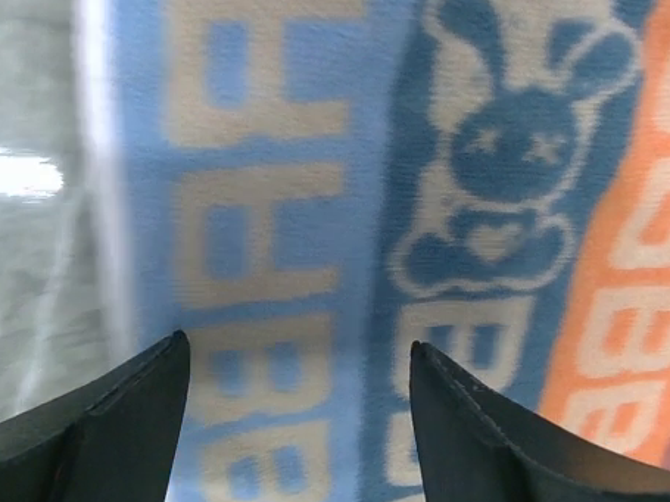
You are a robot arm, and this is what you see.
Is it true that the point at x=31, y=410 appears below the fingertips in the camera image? yes
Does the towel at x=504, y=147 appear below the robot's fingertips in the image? no
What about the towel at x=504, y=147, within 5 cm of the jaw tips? no
